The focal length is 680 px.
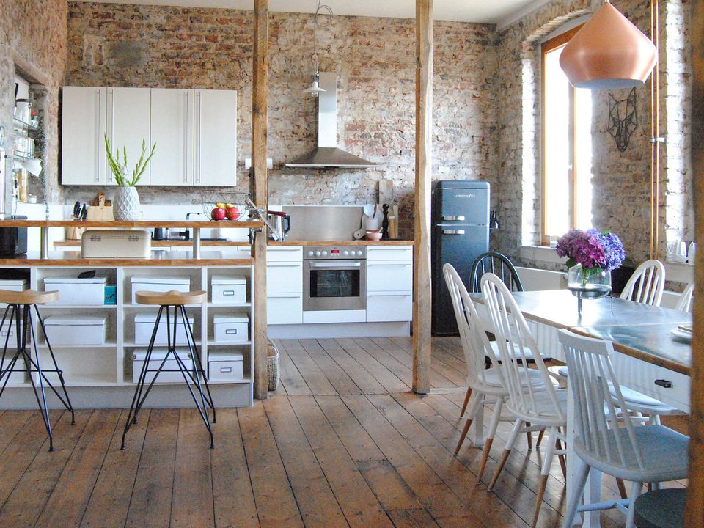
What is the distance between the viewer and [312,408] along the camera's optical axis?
4282 millimetres

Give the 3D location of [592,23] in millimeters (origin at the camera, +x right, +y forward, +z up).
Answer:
(1062, 3067, 1065)

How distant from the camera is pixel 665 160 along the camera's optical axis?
16.8ft

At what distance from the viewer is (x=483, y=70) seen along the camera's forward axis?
779 centimetres

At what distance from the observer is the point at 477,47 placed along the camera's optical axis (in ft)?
25.5

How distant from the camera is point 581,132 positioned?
6.52m

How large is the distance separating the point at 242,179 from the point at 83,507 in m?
4.84

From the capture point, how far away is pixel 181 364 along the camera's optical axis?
3793 millimetres

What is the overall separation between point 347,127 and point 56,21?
3096mm

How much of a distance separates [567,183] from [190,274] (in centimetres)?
400

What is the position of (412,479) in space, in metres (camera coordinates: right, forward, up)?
(0.27, 3.12, -0.99)

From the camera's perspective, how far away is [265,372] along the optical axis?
4.50 metres

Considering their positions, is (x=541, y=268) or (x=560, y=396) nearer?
(x=560, y=396)

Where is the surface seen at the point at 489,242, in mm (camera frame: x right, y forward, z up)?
(1537, 7719, 243)

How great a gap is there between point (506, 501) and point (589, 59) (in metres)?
1.93

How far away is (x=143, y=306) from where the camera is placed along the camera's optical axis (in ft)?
13.7

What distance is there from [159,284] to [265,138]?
1.21 metres

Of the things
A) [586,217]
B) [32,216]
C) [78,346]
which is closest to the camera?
[78,346]

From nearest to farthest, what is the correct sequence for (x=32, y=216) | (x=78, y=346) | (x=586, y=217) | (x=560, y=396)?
(x=560, y=396)
(x=78, y=346)
(x=32, y=216)
(x=586, y=217)

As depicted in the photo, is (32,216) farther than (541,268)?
No

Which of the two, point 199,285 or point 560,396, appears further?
point 199,285

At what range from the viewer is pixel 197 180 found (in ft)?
22.4

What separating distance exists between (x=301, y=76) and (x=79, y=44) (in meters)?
2.32
